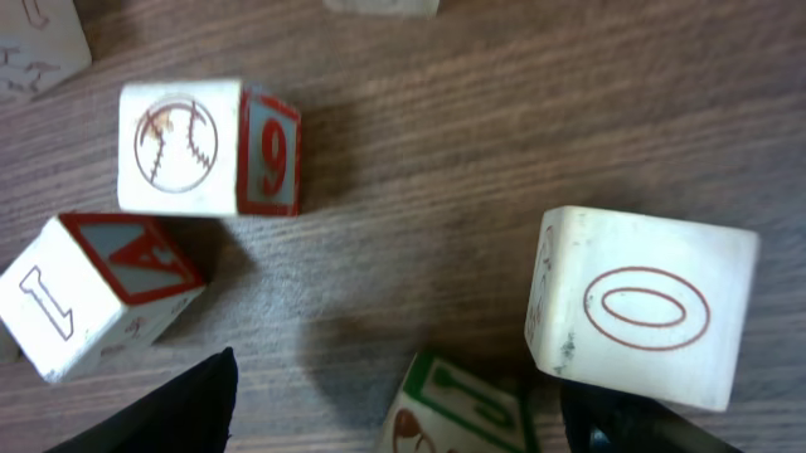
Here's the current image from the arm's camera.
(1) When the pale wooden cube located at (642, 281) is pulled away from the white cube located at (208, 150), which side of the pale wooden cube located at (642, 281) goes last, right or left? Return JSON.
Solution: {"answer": "left"}
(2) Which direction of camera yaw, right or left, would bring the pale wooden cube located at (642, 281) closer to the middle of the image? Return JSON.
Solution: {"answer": "right"}
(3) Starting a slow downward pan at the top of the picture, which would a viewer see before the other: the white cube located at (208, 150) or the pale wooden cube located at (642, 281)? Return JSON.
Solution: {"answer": "the white cube"}
